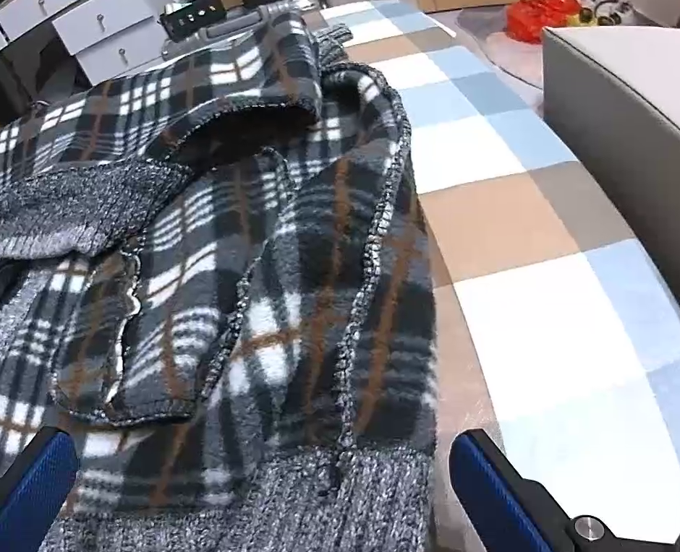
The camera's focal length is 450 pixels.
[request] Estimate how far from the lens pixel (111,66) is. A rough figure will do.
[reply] Approximately 1.25 meters.
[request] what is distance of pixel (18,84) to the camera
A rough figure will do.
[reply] Approximately 1.50 meters.
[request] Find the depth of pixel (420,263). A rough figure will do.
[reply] Approximately 0.17 meters.
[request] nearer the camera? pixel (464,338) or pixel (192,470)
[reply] Pixel (192,470).
